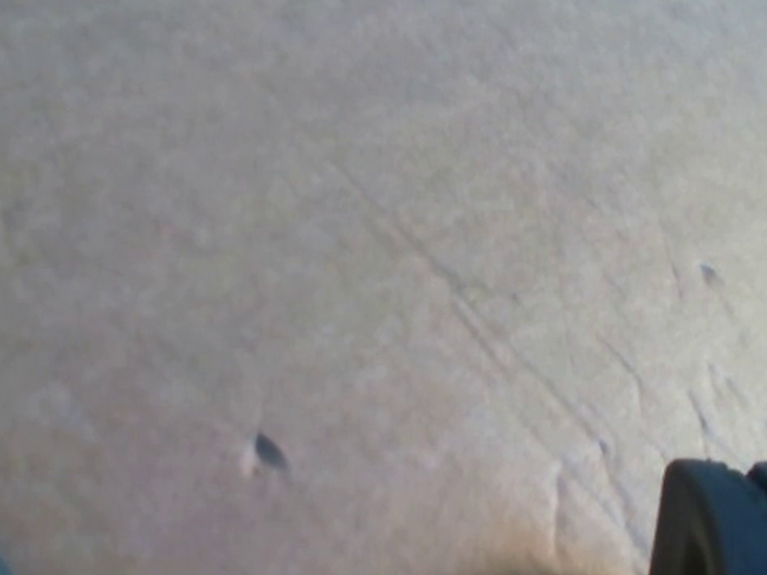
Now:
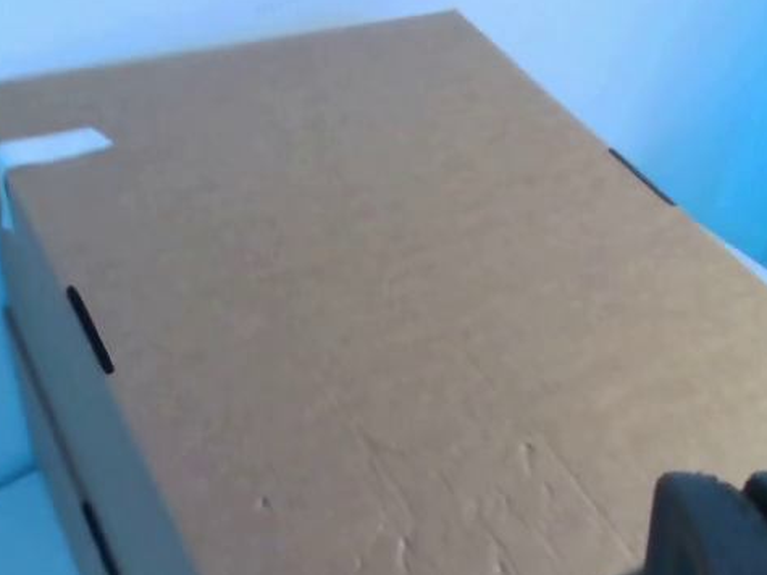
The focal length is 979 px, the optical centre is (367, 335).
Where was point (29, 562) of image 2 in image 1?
out of view
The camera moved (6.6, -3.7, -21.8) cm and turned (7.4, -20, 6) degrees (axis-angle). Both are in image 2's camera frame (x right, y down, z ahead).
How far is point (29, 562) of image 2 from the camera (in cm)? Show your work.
Match in image 1: out of view, so can't triangulate
Estimated depth ≈ 63.9 cm
